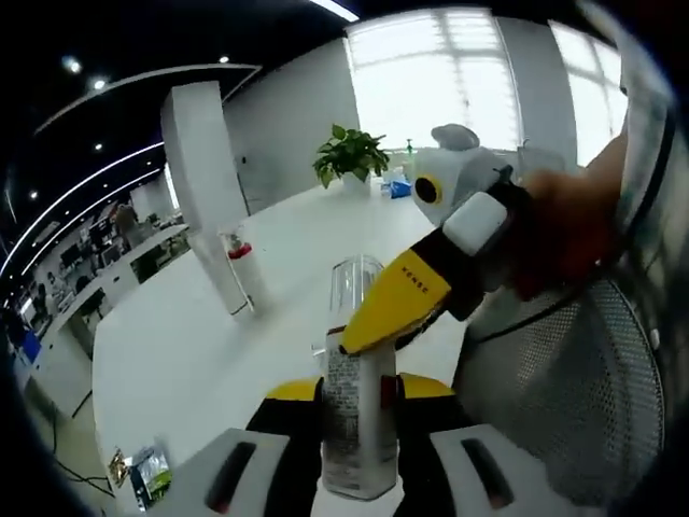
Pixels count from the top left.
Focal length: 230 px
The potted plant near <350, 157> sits 97 centimetres from the camera.
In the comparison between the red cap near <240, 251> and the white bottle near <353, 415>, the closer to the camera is the white bottle.
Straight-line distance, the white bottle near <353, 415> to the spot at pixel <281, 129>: 329 centimetres.
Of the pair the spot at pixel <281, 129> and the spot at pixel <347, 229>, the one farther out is the spot at pixel <281, 129>.
